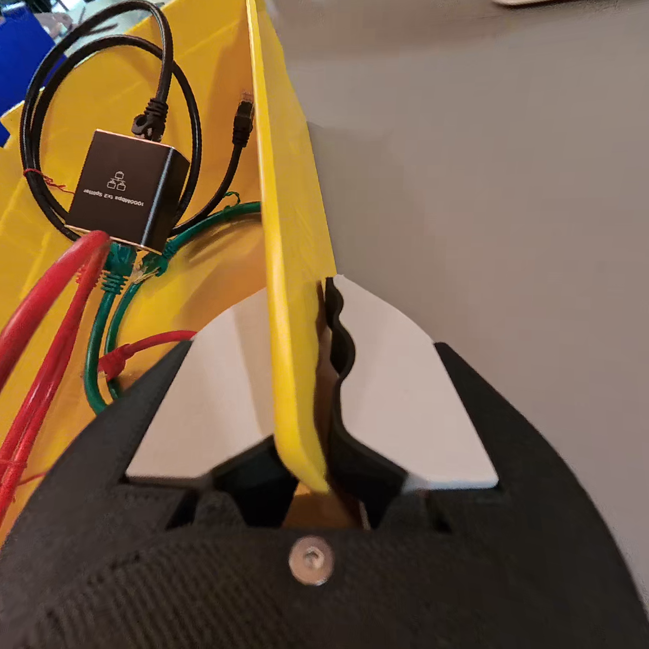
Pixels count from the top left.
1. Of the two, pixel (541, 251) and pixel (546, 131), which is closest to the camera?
pixel (541, 251)
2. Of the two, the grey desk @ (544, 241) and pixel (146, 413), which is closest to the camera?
pixel (146, 413)
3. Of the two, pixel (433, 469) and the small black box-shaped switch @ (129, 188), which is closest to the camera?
pixel (433, 469)
